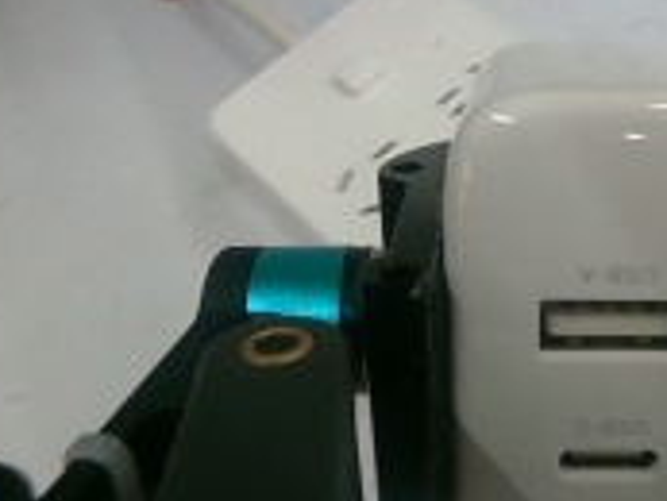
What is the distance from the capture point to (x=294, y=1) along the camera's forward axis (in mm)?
330

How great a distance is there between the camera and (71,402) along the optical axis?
0.269 m

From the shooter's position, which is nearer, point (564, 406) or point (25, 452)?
point (564, 406)

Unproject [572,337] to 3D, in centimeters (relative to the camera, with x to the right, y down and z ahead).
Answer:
(2.6, 0.9, 8.7)

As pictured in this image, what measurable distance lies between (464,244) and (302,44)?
0.201m

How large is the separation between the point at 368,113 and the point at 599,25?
95 millimetres

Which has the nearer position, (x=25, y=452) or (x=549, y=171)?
(x=549, y=171)

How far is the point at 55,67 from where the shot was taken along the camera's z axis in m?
0.349

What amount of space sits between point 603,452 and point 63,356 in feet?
0.717

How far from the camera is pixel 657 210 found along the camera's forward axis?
0.080 meters

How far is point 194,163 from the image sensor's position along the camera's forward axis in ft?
0.993

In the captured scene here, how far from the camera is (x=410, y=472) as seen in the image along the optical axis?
9.2 centimetres

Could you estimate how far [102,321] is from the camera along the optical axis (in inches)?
11.03

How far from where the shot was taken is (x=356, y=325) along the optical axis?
0.301 feet

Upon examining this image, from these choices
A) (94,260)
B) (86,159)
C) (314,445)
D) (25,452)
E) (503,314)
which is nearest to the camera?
(314,445)

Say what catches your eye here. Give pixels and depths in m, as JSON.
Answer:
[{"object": "white USB charger", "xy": [614, 341], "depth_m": 0.086}]

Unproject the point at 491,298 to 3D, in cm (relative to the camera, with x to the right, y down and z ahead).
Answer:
(1.7, 0.5, 8.7)
